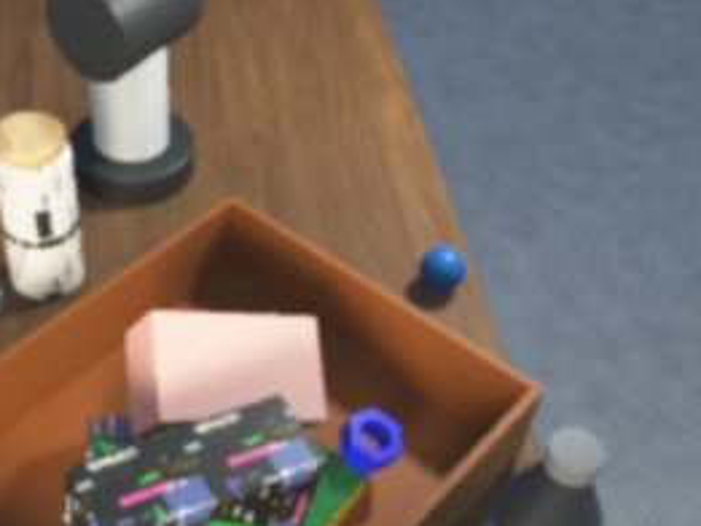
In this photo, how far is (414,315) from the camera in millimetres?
801

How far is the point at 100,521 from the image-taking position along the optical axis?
58.1 centimetres

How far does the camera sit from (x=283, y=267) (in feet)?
2.87

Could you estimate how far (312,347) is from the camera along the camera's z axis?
758 millimetres

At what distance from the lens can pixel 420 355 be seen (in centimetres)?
82.1

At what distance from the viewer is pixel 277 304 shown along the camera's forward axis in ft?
2.93

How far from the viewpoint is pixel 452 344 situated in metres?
0.79

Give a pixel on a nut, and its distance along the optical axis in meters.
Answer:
[380, 433], 0.763 meters
